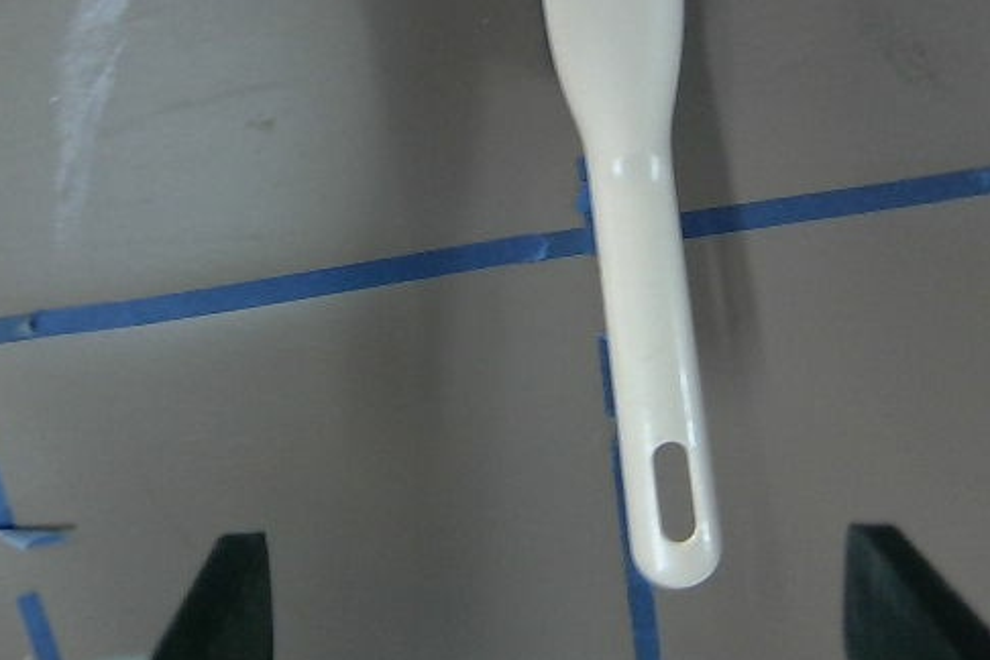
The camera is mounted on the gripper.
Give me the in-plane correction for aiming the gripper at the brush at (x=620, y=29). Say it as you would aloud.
twenty-five millimetres to the right; ninety-six millimetres up
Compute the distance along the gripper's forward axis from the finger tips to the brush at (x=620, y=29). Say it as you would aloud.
one hundred five millimetres
